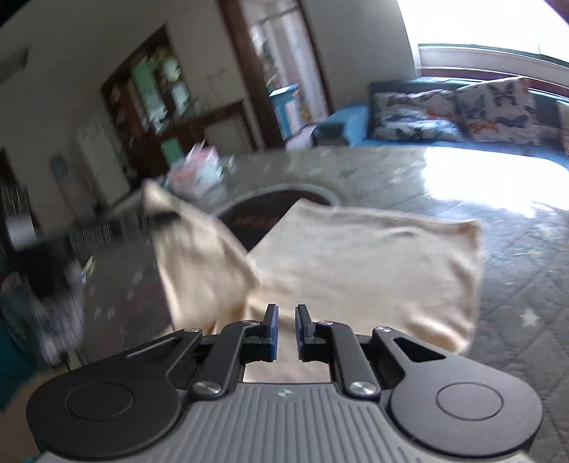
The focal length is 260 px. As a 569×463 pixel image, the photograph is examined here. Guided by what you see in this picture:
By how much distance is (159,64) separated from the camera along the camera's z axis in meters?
2.527

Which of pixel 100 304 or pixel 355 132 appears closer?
pixel 100 304

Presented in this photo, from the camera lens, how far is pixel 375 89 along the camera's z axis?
1.678m

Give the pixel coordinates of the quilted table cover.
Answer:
(516, 285)

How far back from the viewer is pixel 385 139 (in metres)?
1.517

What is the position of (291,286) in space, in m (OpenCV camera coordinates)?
(0.007, 0.043, 0.286)

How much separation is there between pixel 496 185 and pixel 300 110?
389.9 cm

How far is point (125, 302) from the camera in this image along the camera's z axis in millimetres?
353

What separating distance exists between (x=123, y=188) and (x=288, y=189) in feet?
13.924

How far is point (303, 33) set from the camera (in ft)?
11.133

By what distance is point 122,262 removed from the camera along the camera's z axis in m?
0.464

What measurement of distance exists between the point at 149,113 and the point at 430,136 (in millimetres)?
4324

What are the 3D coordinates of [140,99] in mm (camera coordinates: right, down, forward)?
(-2441, -2471, 3467)

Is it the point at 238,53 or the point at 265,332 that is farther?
the point at 238,53

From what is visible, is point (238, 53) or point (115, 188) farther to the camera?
point (115, 188)

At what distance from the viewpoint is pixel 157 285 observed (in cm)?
36.8

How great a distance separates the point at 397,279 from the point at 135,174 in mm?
4905

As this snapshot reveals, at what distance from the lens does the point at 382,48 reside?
151.3cm
